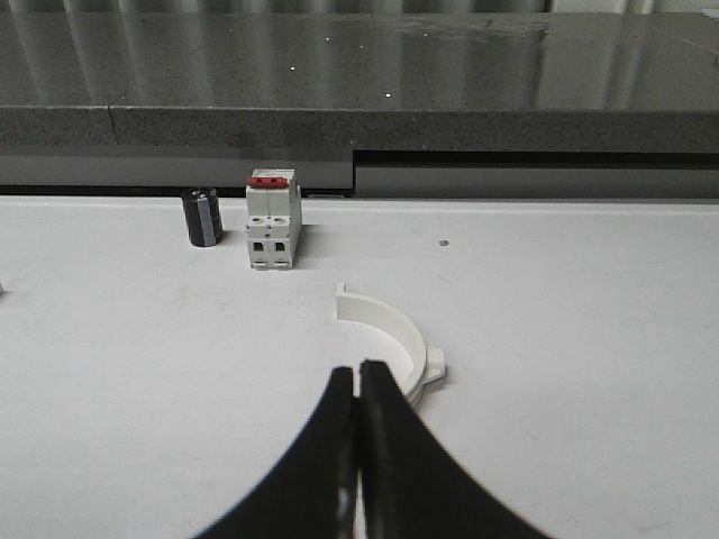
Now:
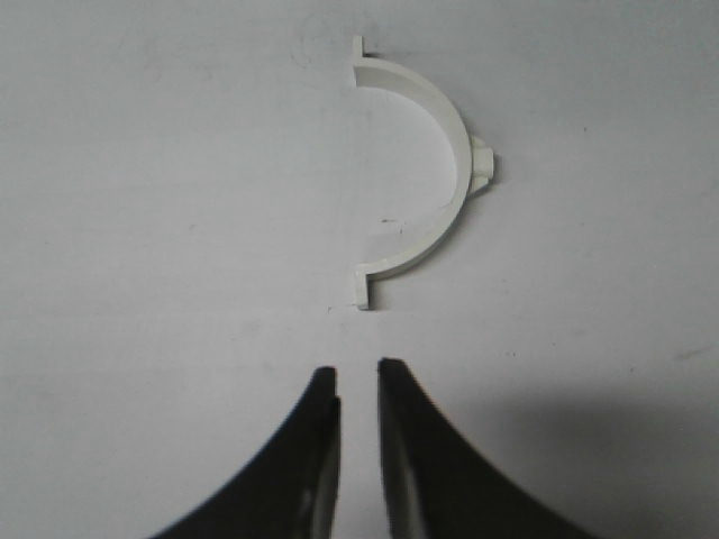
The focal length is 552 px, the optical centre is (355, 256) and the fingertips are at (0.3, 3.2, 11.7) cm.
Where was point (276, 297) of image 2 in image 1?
[238, 459]
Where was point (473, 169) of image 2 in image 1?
[427, 361]
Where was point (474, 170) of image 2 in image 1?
[428, 362]
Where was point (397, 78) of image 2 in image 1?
[370, 306]
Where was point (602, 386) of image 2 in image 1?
out of view
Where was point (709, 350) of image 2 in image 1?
[667, 525]
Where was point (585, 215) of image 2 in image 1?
[525, 410]
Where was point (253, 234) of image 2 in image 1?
[229, 408]
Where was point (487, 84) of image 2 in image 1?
[439, 324]
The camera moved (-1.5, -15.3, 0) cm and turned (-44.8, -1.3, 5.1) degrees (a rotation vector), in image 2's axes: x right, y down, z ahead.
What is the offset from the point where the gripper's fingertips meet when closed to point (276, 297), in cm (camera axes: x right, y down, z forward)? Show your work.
Match in image 1: (238, 459)
Lens distortion: small
Corrected for the turn = (238, 459) rotated by (44.8, 1.3, -5.1) degrees = (247, 14)
Disparity in y = 14 - 297 = -283 px
Pixels from centre = 14 - 256 = -242 px
Depth = (focal length · move down - pixels from centre · move ahead) / disparity = (552 · (-15.3) - (-242) · 0) / (-283) = (-8445.6 - 0) / (-283) = -8445.6 / (-283) = 29.8 cm
Right of the camera = (x - centre x) · depth / focal length = (276 - 355) · 29.8 / 552 = -4.3 cm
Down from the camera = (y - centre y) · depth / focal length = (297 - 256) · 29.8 / 552 = 2.2 cm
From the fingertips = (right, down, depth) - fingertips = (-4.3, 2.2, 29.8) - (0.3, 3.2, 11.7) = (-4.6, -1.0, 18.1) cm
Between the fingers? no
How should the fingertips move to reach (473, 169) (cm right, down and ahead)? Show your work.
Match in image 1: (427, 361)
Lens distortion: small
Corrected for the turn = (427, 361) rotated by (44.8, 1.3, -5.1) degrees = (444, -127)
Disparity in y = -127 - 169 = -296 px
Pixels from centre = -127 - 256 = -383 px
Depth = (focal length · move down - pixels from centre · move ahead) / disparity = (552 · (-15.3) - (-383) · 0) / (-296) = (-8445.6 - 0) / (-296) = -8445.6 / (-296) = 28.5 cm
Right of the camera = (x - centre x) · depth / focal length = (473 - 355) · 28.5 / 552 = 6.1 cm
Down from the camera = (y - centre y) · depth / focal length = (169 - 256) · 28.5 / 552 = -4.5 cm
From the fingertips = (right, down, depth) - fingertips = (6.1, -4.5, 28.5) - (0.3, 3.2, 11.7) = (5.8, -7.7, 16.8) cm
Between the fingers? no
